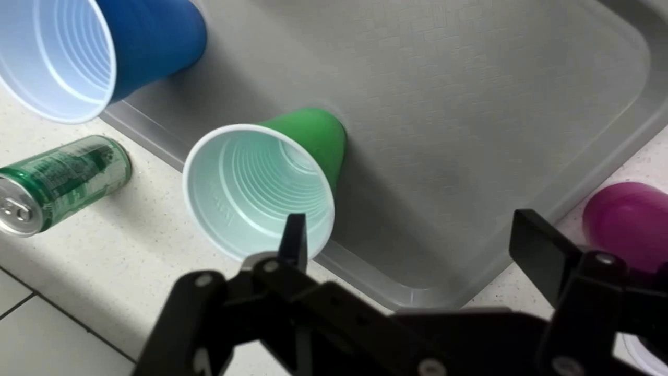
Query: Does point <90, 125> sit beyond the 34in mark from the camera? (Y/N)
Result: N.
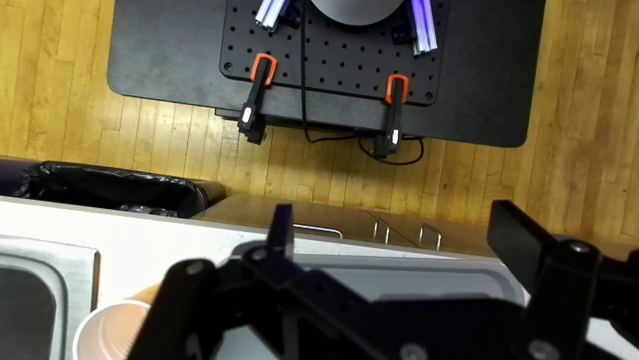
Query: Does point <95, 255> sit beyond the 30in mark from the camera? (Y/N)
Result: N.
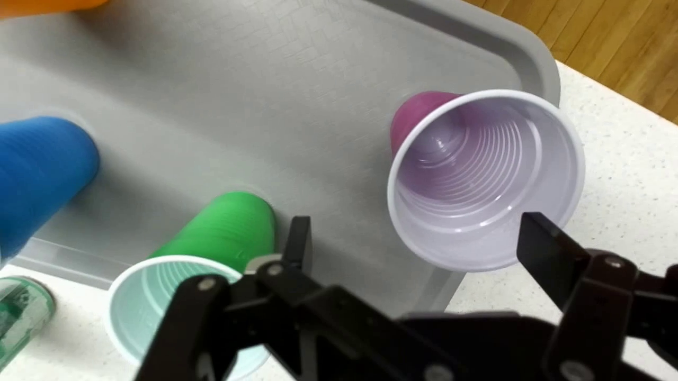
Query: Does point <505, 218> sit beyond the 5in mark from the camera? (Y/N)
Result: Y.
